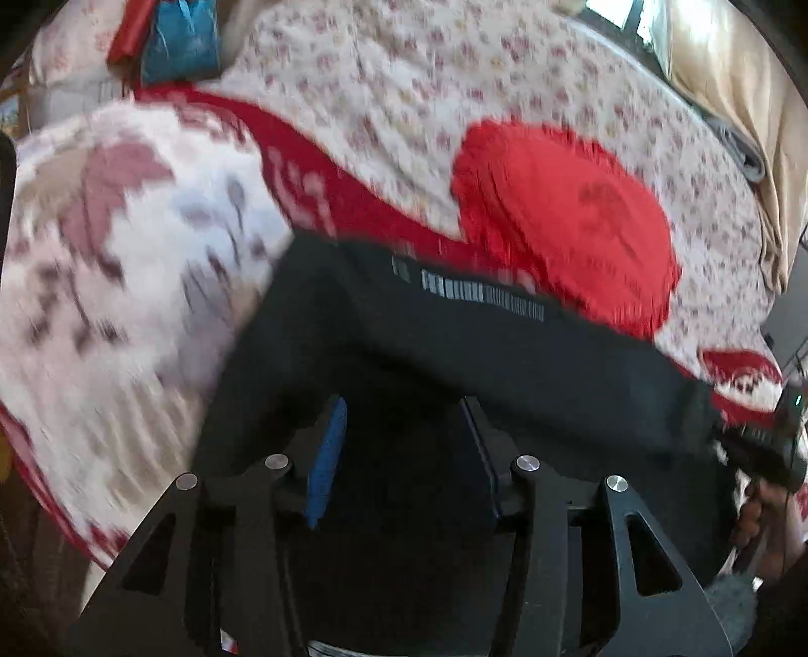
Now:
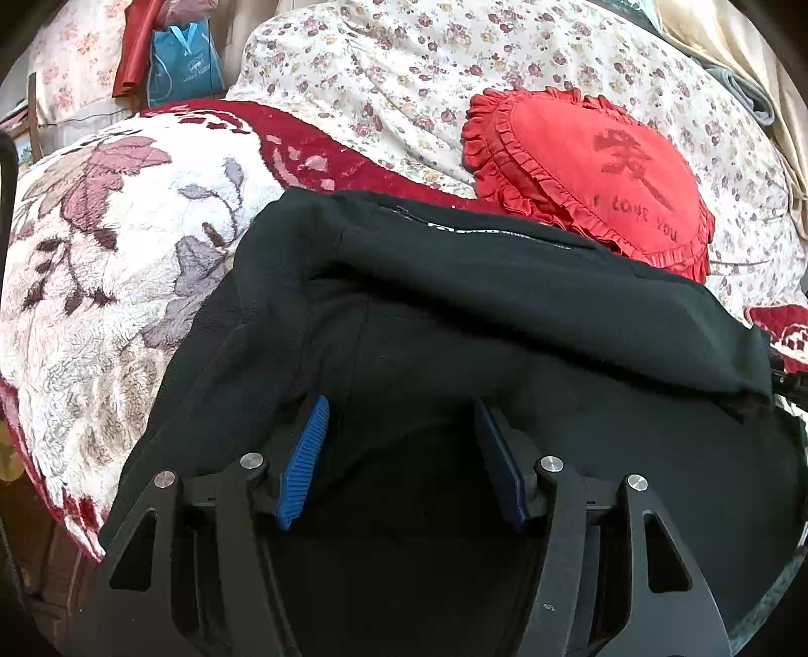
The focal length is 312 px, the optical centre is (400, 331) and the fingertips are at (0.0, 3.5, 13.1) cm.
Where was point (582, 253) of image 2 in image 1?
[552, 322]
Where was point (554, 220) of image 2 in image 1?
[530, 269]
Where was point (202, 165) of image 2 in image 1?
[205, 184]
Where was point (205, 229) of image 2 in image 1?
[210, 260]
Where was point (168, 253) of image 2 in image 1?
[175, 286]
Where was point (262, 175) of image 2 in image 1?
[263, 200]
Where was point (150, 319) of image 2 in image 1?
[164, 362]
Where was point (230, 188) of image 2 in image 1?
[232, 213]
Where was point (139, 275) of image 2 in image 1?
[148, 311]
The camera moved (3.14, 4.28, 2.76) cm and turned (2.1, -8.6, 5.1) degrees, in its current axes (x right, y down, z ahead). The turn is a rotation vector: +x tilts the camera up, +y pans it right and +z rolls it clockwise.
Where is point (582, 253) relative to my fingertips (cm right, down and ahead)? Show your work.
Match in image 1: (552, 322)
Lens distortion: too large to triangulate
Depth: about 19.1 cm
Right of the camera: about 13.0 cm
Down from the camera: about -5.5 cm
From the fingertips = (right, down, depth) - fingertips = (13.0, -5.5, 19.1) - (0.0, 3.5, 13.1) = (13.0, -9.0, 6.0) cm
Between the fingers? no
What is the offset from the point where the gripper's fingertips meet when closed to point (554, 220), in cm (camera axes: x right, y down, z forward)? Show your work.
Match in image 1: (530, 269)
Lens distortion: too large to triangulate
Depth: about 28.1 cm
Right of the camera: about 16.0 cm
Down from the camera: about -11.5 cm
From the fingertips = (right, down, depth) - fingertips = (16.0, -11.5, 28.1) - (0.0, 3.5, 13.1) = (16.0, -15.0, 15.0) cm
Between the fingers? no
